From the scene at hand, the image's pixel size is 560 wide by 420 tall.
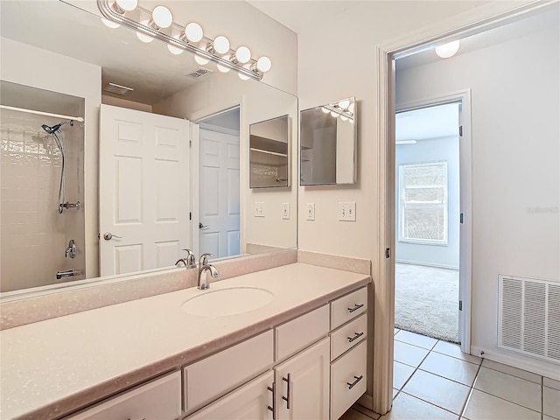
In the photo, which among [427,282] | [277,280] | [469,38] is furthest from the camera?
[427,282]

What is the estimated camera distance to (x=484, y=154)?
226 centimetres

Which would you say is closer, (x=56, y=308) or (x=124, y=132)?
(x=56, y=308)

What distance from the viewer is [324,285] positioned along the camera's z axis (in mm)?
1446

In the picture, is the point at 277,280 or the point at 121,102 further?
the point at 277,280

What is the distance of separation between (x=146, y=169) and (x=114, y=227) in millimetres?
301

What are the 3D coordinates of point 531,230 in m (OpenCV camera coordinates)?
(1.77, 0.14, 2.07)

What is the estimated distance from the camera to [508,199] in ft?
7.06

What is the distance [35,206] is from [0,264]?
22cm

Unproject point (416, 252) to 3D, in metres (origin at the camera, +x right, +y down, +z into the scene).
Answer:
(2.67, 0.83, 5.71)

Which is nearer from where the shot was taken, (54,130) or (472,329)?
(54,130)

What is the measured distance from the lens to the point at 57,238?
1.11 meters

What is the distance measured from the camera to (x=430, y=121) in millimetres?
4270

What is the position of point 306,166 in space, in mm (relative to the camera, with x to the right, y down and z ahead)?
(178, -288, 1955)

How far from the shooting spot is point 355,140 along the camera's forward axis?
1711 mm

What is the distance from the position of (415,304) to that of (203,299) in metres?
2.92

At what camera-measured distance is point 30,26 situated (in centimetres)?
105

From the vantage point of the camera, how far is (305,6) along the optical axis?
1767 millimetres

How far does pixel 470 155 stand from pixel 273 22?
1.78 m

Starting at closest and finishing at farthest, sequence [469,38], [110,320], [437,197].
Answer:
[110,320] < [469,38] < [437,197]

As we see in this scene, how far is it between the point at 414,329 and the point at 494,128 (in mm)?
1845

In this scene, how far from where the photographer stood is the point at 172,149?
4.86ft

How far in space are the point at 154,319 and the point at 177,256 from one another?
48 centimetres
